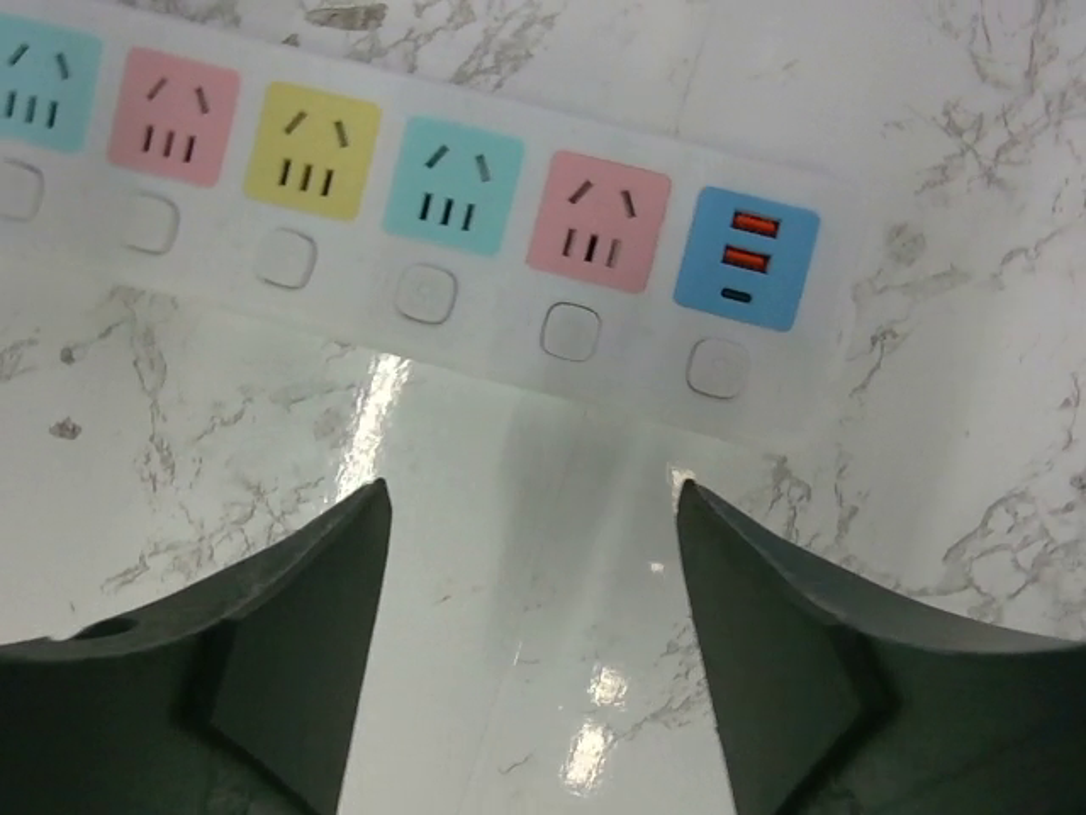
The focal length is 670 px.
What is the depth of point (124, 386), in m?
0.223
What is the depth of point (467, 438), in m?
0.218
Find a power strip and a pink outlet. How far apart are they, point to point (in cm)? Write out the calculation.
Power strip: at (453, 228), depth ~ 21.6 cm
Pink outlet: at (175, 109), depth ~ 21.8 cm
Offset across the image ~ 10.2 cm
Depth offset = 21.8 - 21.6 = 0.2 cm
Total distance = sqrt(offset across the image**2 + depth offset**2) = sqrt(10.2**2 + 0.2**2) = 10.2 cm
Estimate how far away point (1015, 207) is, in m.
0.207
